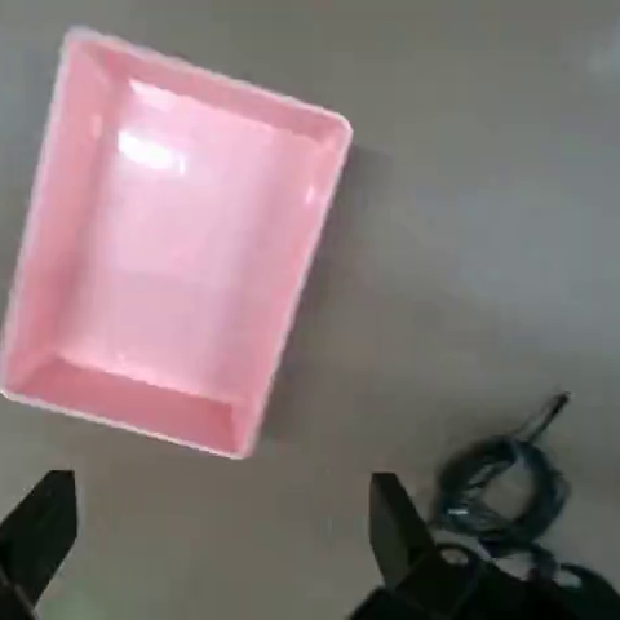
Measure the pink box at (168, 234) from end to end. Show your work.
Actual span ~ 33.2 cm
Endpoints: (117, 427), (212, 72)
Span in pixels = sqrt((212 - 117)**2 + (427 - 72)**2) = 367 px
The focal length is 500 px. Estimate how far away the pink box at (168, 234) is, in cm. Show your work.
Distance = focal length * actual span / span in pixels = 500 * 33.2 / 367 = 45.2 cm
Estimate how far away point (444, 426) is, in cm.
57.7
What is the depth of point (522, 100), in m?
0.494
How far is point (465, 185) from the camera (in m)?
0.513
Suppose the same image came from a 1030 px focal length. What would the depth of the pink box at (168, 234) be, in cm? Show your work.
Distance = focal length * actual span / span in pixels = 1030 * 33.2 / 367 = 93.2 cm
